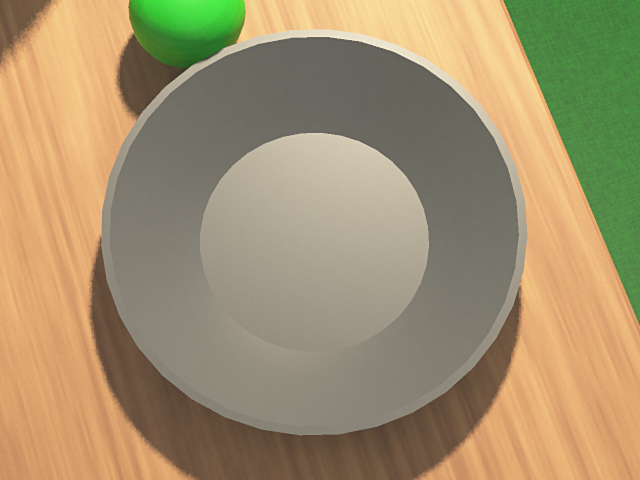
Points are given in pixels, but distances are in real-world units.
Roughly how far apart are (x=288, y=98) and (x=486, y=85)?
7.6cm

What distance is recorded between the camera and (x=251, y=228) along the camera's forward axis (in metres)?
0.486

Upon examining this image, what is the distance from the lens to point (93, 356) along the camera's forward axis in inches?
18.75

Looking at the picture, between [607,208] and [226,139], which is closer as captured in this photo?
[226,139]

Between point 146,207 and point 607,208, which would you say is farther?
point 607,208

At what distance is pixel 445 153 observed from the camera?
0.485 metres

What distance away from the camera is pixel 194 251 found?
482 millimetres

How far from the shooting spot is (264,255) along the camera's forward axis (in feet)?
1.585

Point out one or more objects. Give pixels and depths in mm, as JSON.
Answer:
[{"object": "plate", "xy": [314, 232], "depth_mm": 486}]

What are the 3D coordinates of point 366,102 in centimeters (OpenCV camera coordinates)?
(1.7, -5.0, 49.3)

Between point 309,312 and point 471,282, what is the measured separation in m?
0.058

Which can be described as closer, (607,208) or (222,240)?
(222,240)

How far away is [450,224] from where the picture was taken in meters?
0.482

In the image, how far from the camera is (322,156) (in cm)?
49.4

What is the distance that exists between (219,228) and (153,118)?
0.046 meters

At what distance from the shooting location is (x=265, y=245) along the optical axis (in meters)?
0.484

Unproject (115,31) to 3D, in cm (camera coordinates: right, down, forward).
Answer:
(-7.8, -8.0, 51.4)

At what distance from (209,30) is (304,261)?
0.291ft
